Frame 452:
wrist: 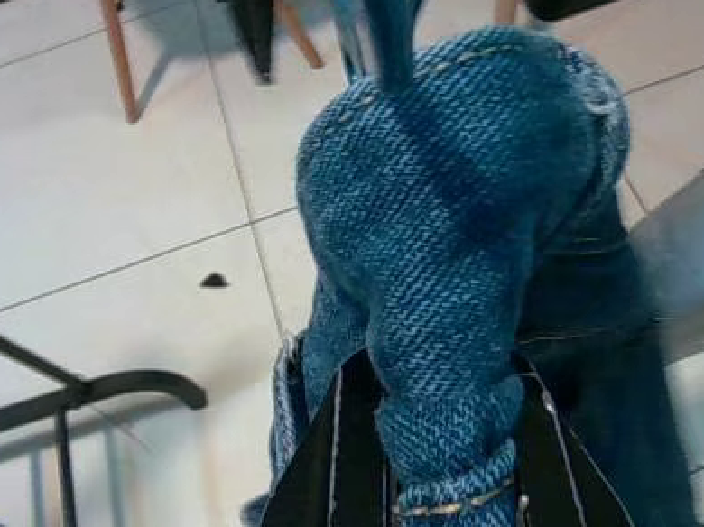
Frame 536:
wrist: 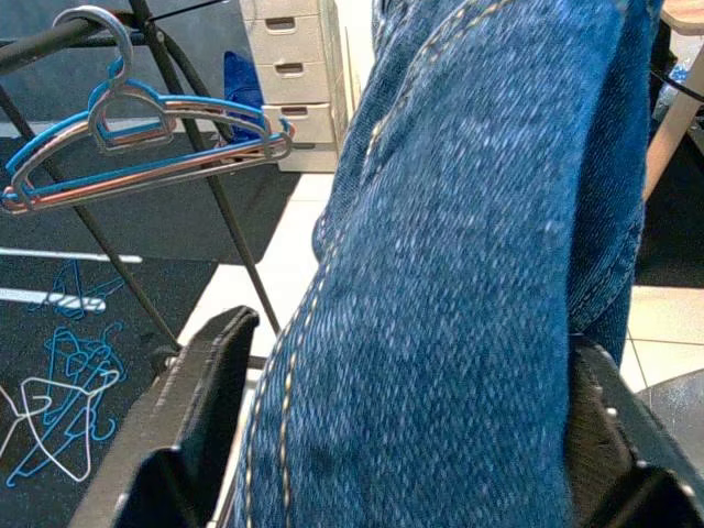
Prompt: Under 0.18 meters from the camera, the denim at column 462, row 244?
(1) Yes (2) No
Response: (1)

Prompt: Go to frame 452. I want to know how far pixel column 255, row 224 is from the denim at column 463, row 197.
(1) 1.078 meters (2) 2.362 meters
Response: (1)

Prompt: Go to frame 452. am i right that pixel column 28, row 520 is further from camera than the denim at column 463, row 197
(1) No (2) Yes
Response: (2)

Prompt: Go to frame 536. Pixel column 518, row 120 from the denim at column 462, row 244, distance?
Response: 0.024 meters.

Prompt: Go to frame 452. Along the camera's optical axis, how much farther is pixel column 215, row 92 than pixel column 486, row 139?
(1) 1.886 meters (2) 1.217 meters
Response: (2)

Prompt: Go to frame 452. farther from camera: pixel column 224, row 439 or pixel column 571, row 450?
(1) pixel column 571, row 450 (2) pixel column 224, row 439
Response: (2)

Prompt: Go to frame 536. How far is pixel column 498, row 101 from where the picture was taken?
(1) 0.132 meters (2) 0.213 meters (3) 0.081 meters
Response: (3)

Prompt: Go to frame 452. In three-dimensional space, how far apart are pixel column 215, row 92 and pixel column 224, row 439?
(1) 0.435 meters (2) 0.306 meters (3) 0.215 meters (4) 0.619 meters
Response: (4)

